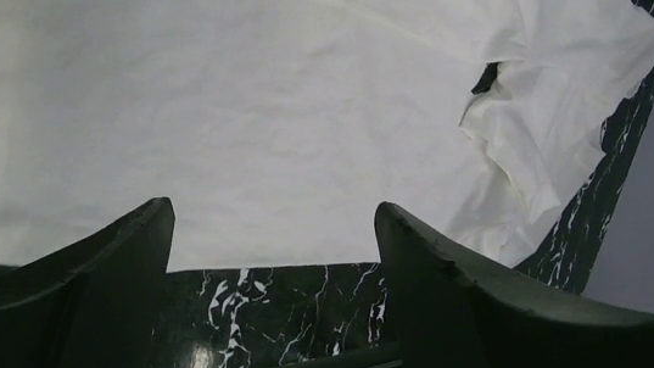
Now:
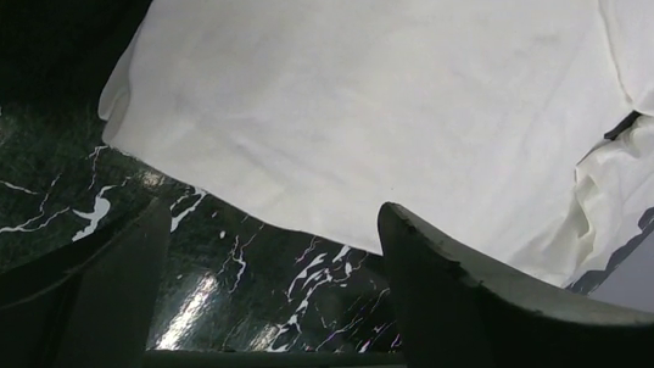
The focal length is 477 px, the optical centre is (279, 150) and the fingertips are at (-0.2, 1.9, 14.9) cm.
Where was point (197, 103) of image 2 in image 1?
[26, 210]
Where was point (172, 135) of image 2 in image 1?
[12, 239]
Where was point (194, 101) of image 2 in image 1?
[21, 210]
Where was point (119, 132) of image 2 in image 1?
out of view
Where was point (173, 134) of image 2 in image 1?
[12, 237]
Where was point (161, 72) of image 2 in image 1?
out of view
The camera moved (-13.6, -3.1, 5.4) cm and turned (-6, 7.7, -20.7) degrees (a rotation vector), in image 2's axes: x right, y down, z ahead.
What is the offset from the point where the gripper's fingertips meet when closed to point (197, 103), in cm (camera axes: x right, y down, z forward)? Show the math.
Same point in image 1: (26, 210)
Lens distortion: small
Corrected for the turn = (26, 210) rotated by (6, -7.7, 20.7) degrees = (-59, 50)
Parallax in x = -59 - 197 = -256 px
Pixels from centre = -59 - 279 = -338 px
Depth = (focal length * move right - pixels from centre * move ahead) / parallax = (477 * (-13.6) - (-338) * 5.4) / (-256) = (-6487.2 - (-1825.2)) / (-256) = -4662 / (-256) = 18.2 cm
Right of the camera = (x - centre x) * depth / focal length = (197 - 279) * 18.2 / 477 = -3.1 cm
Down from the camera = (y - centre y) * depth / focal length = (103 - 150) * 18.2 / 477 = -1.8 cm
From the fingertips = (right, down, depth) - fingertips = (-3.1, -1.8, 18.2) - (-0.2, 1.9, 14.9) = (-2.9, -3.7, 3.3) cm
Would closing now pinch that exact spot? no
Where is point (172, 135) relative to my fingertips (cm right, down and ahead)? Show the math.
Same point in image 1: (12, 239)
Lens distortion: small
Corrected for the turn = (12, 239) rotated by (6, -7.7, 20.7) degrees = (-84, 74)
Parallax in x = -84 - 172 = -256 px
Pixels from centre = -84 - 279 = -363 px
Depth = (focal length * move right - pixels from centre * move ahead) / parallax = (477 * (-13.6) - (-363) * 5.4) / (-256) = (-6487.2 - (-1960.2)) / (-256) = -4527 / (-256) = 17.7 cm
Right of the camera = (x - centre x) * depth / focal length = (172 - 279) * 17.7 / 477 = -4.0 cm
Down from the camera = (y - centre y) * depth / focal length = (135 - 150) * 17.7 / 477 = -0.6 cm
From the fingertips = (right, down, depth) - fingertips = (-4.0, -0.6, 17.7) - (-0.2, 1.9, 14.9) = (-3.8, -2.5, 2.8) cm
Would closing now pinch that exact spot? no
